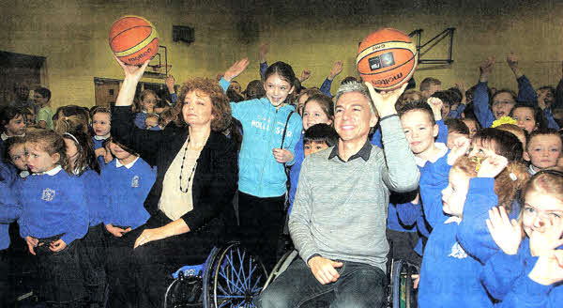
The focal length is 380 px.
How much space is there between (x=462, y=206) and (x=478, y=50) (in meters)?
7.64

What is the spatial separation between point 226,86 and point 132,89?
0.89 meters

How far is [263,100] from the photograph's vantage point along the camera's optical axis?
2822mm

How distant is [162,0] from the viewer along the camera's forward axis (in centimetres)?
910

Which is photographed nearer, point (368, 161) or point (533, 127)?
point (368, 161)

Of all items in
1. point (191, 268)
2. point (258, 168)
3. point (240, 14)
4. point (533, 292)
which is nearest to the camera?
point (533, 292)

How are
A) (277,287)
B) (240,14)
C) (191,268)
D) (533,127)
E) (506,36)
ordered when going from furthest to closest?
(240,14) > (506,36) > (533,127) > (191,268) > (277,287)

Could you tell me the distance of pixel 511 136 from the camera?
201 centimetres

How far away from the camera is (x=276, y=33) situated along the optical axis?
9.74m

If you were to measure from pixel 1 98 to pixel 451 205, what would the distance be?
7765 millimetres

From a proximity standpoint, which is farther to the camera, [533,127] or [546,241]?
[533,127]

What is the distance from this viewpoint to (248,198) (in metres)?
2.63

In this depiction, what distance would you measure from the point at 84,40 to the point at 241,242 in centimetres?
736

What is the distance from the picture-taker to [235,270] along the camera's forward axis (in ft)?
6.86

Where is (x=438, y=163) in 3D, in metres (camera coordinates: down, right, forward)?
(0.05, 0.73, 1.75)

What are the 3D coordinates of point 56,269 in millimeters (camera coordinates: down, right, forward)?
(728, -1424, 2381)

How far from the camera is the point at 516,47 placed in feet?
24.5

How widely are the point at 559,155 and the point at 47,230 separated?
3415 mm

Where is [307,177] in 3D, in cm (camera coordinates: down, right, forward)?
(13, 14, 199)

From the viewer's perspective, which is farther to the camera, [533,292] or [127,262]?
[127,262]

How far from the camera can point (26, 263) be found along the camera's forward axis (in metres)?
3.40

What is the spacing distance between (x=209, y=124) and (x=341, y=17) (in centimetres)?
772

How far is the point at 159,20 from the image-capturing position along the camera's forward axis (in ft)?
29.8
